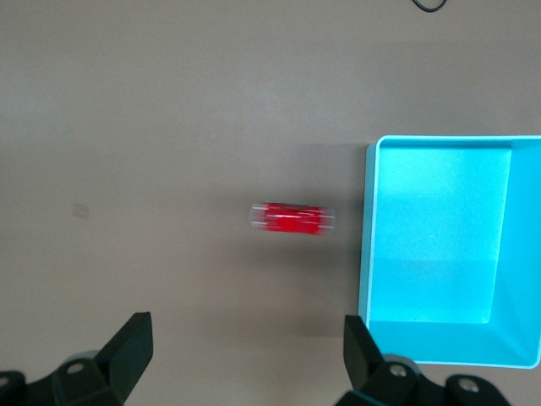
Sideways move to line up with the red beetle toy at pixel (293, 218), please. Answer in mm. right: 46 mm
Left or right of the gripper: the blue box at pixel (368, 238)? right
What is the depth value of the blue box at pixel (368, 238), in mm? approximately 473 mm
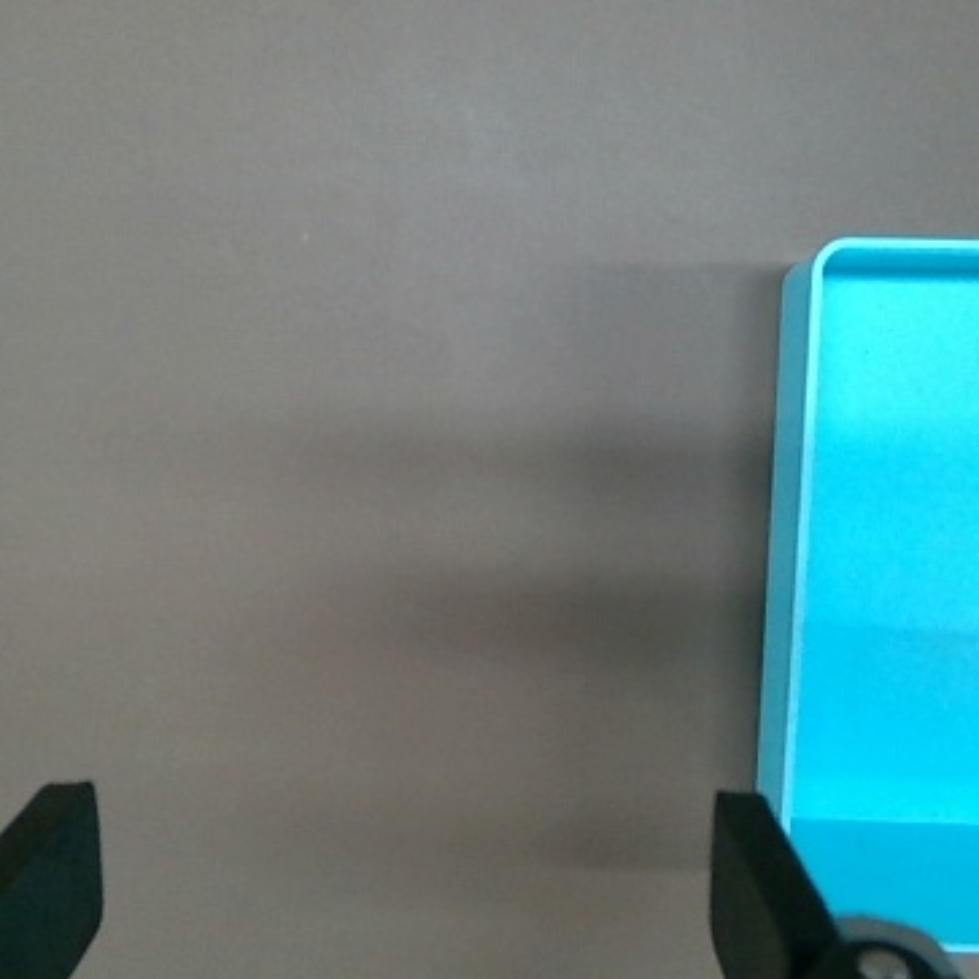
Sideways move to line up with the blue box at pixel (791, 597), please. Answer in mm. right: 155 mm
What is the depth value of the blue box at pixel (791, 597), in mm? approximately 480 mm
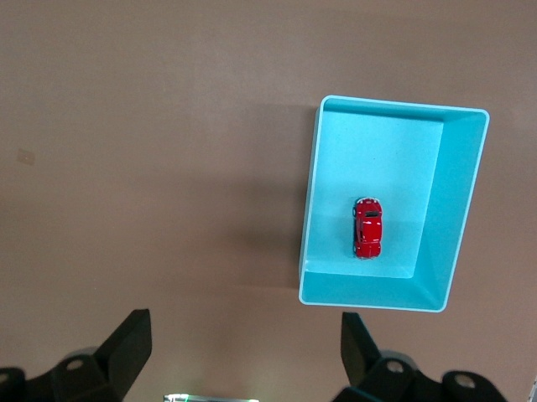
Sideways move to line up with the toy at pixel (367, 228), please. Answer in mm. right: 177 mm
What is the depth value of the toy at pixel (367, 228), in mm? approximately 542 mm
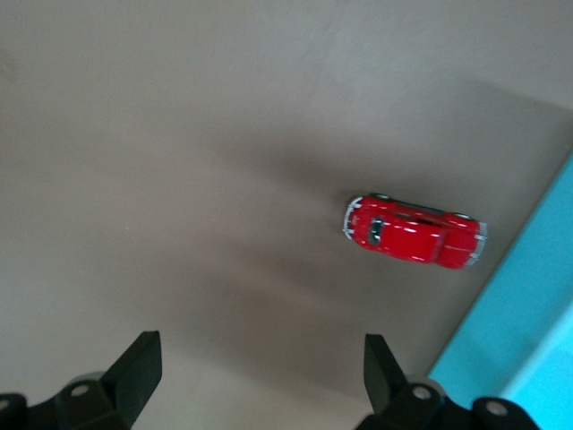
Sideways move to line up with the blue box at pixel (529, 331), please. Answer in mm. right: 169 mm
What is the depth value of the blue box at pixel (529, 331), in mm? approximately 225 mm
